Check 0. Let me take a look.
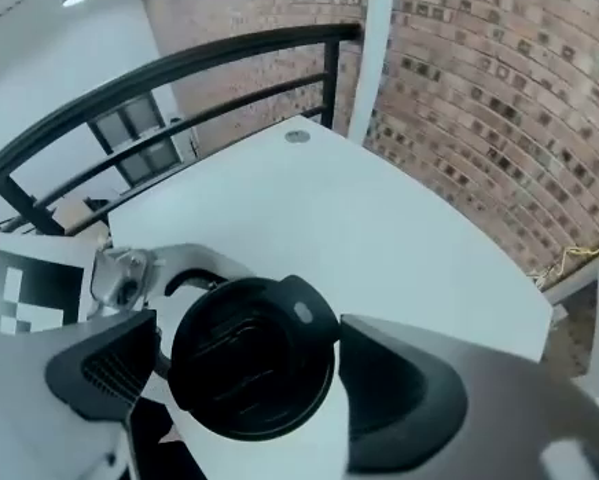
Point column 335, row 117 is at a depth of 1146 mm.
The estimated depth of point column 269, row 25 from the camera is 923 mm.
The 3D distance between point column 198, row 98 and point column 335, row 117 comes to 2597 mm.
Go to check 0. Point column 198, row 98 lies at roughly 2448 mm from the camera.
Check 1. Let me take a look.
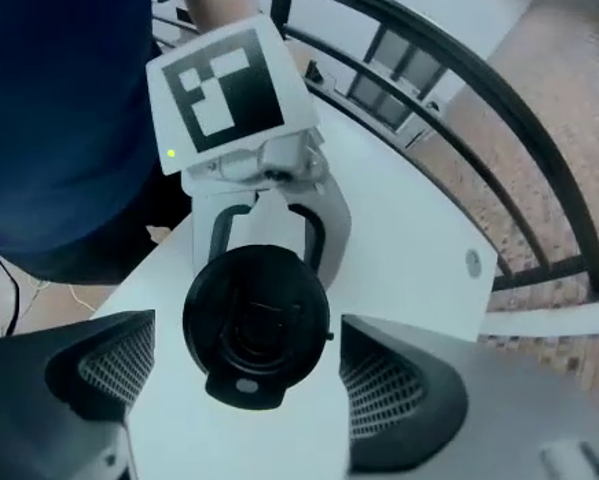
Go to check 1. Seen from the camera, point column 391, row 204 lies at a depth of 389 mm.
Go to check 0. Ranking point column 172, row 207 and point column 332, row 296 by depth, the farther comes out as point column 172, row 207.
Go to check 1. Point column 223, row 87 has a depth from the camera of 83 mm.
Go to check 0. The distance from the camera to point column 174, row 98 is 2949 mm.
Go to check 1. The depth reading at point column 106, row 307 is 212 mm.
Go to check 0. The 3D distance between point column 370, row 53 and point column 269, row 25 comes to 839 mm.
